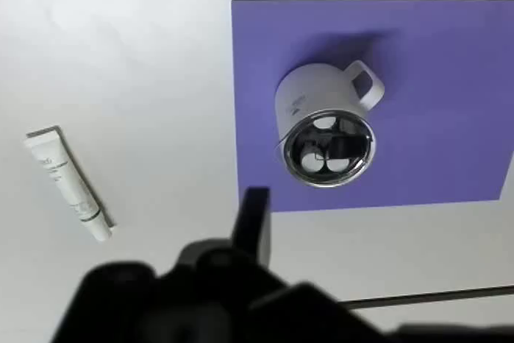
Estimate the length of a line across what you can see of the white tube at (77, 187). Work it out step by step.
Real size ≈ 13.9 cm
Endpoints: (38, 133), (110, 232)
Size in the image = √((110 − 38)² + (232 − 133)²) = 122 px
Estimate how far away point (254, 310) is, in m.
0.09
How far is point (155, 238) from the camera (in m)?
0.65
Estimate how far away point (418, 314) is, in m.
0.80
